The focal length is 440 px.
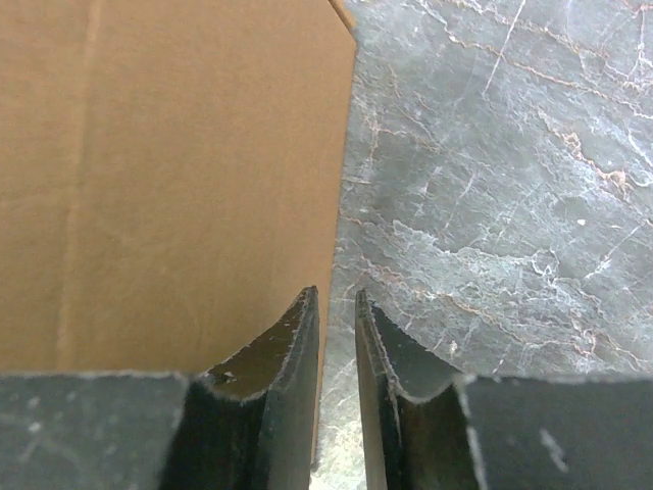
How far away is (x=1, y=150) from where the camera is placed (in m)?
0.07

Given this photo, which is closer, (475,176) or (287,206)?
(287,206)

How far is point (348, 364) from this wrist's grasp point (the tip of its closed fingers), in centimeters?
6.1

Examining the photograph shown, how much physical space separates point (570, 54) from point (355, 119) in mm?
93

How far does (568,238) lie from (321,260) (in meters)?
0.10

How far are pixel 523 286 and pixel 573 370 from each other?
39mm

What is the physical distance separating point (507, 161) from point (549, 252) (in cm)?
4.2

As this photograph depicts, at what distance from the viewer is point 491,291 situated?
0.605 ft

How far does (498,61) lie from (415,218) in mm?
76

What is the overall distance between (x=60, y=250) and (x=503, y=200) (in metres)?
0.16

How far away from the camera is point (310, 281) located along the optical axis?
0.593ft

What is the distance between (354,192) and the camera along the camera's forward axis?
19.9cm

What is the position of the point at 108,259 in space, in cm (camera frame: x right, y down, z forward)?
(-4.5, 0.3, 9.2)

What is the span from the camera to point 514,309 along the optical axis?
18.2 centimetres

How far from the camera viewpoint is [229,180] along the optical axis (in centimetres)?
12.5

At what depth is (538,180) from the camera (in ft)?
0.59

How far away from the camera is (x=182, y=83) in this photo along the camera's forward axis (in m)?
0.10

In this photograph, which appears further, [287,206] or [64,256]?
[287,206]

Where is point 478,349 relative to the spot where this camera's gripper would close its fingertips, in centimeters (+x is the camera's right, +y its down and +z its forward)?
(6.1, 2.7, 3.6)

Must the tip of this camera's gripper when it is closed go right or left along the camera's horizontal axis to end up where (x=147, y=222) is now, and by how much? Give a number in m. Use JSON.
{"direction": "left", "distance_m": 0.043}

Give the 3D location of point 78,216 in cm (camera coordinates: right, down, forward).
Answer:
(-4.7, -0.5, 8.5)

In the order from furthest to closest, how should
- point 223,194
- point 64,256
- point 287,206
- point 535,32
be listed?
1. point 535,32
2. point 287,206
3. point 223,194
4. point 64,256

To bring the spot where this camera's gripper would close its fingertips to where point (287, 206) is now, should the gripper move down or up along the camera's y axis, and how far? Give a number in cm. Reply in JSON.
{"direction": "up", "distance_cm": 3.1}

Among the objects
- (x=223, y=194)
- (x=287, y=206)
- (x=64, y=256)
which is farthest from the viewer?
(x=287, y=206)

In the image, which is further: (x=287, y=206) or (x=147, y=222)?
(x=287, y=206)

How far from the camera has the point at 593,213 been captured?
0.18 metres

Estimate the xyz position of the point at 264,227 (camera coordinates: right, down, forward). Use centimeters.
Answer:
(-2.0, -0.6, 14.5)
